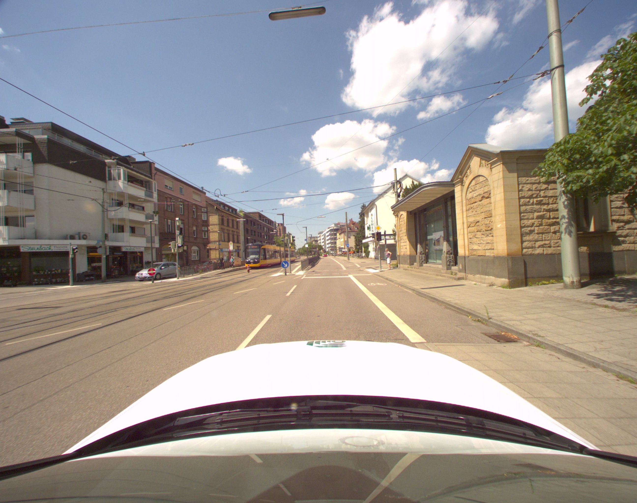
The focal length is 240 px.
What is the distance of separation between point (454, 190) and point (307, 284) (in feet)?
27.2

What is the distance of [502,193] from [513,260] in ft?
7.35

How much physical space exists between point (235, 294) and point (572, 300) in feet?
35.1

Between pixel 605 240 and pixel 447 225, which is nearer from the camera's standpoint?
pixel 605 240

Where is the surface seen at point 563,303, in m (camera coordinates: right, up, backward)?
(5.81, -1.27, -5.76)

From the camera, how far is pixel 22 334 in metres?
5.61

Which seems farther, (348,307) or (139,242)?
(139,242)

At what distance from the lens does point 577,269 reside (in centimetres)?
695

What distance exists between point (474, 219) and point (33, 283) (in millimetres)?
32391

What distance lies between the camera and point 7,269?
19962 millimetres

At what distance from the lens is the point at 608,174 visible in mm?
4818

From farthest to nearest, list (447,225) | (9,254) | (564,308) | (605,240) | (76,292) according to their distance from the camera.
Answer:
(9,254) > (76,292) > (447,225) > (605,240) > (564,308)

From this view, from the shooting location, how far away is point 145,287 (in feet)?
50.6

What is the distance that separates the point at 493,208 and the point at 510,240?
4.14 ft

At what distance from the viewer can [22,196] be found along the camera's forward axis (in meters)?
19.1

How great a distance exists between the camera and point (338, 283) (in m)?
12.4

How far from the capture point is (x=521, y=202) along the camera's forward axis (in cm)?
795

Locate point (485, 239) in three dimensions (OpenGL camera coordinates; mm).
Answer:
(6164, 382, -9029)

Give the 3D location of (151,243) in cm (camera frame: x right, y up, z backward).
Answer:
(-2106, 82, -2932)

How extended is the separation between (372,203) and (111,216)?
1396 inches

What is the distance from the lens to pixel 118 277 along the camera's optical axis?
25.2 meters

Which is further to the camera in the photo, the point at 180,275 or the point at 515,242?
the point at 180,275

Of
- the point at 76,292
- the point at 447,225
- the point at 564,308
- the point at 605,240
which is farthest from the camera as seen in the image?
the point at 76,292
